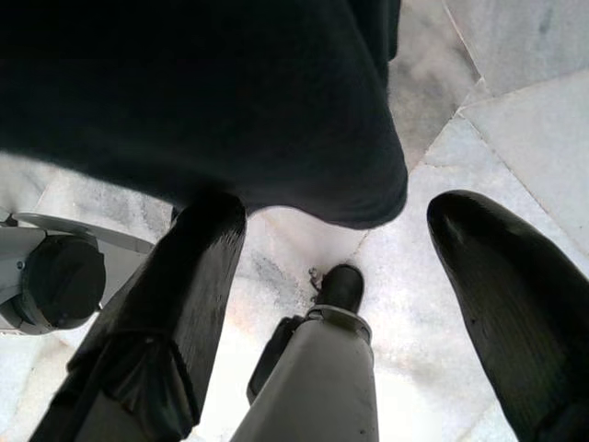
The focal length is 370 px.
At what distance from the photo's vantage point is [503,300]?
2.71 inches

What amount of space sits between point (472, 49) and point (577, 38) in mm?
145

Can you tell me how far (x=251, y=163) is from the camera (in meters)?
0.09

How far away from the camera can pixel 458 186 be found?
573 millimetres

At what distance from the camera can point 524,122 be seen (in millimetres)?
556

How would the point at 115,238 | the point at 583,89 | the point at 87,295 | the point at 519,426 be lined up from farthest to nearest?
1. the point at 583,89
2. the point at 115,238
3. the point at 87,295
4. the point at 519,426

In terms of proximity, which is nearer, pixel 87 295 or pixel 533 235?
pixel 533 235

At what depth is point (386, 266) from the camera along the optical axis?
0.59 meters

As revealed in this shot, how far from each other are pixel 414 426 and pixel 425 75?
562mm

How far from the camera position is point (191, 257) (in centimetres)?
6.9

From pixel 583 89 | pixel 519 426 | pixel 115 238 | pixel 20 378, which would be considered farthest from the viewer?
pixel 20 378

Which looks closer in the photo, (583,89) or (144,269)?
(144,269)

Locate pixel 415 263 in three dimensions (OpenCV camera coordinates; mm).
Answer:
(191, 76, 588)

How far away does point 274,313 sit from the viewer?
627 millimetres

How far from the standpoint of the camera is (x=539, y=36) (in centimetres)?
54.7

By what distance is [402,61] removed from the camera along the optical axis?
1.877ft

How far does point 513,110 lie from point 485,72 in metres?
0.07

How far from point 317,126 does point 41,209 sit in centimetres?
76.4

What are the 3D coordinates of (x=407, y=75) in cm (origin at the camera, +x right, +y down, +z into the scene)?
(17.4, -21.8, 57.3)

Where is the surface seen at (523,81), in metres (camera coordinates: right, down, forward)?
(0.343, -0.201, 0.553)

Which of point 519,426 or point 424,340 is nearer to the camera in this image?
point 519,426

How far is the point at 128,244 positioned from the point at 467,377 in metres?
0.54
